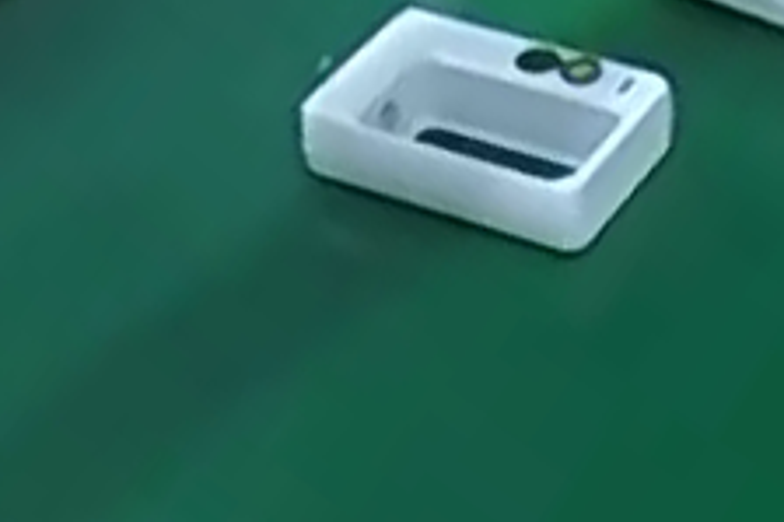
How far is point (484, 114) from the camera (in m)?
0.603
